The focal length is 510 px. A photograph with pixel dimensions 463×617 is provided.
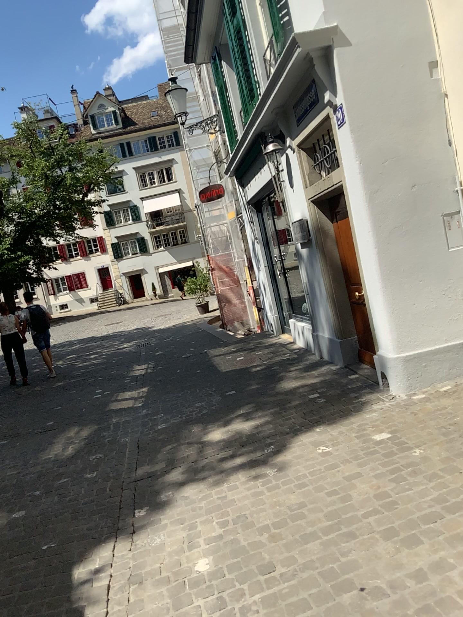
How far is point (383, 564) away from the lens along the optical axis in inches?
85.9

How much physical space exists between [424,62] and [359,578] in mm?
3855

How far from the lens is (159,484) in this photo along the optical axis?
370cm

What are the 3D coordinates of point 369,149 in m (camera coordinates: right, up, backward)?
(1.11, 1.28, -4.18)

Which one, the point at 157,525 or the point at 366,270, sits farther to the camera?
the point at 366,270

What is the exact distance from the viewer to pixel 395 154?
13.8ft

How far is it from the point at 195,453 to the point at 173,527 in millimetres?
1170

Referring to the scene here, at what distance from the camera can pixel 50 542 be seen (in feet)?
10.4

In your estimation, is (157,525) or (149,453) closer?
(157,525)

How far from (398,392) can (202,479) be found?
1842 millimetres

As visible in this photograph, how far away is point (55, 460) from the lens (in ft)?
15.7

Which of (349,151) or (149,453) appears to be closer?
(349,151)

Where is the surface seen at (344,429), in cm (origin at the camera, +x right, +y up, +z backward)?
(84, -91, -381)

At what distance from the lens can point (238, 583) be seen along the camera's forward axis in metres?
2.31

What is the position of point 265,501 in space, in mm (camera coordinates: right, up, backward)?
(193, -1142, -3006)

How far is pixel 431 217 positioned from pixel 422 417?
65.2 inches

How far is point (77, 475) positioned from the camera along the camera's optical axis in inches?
169

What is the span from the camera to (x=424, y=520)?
2.40m

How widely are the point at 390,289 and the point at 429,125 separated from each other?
1.37 m

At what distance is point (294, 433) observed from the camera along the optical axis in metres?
3.99

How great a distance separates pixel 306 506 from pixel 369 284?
2131mm
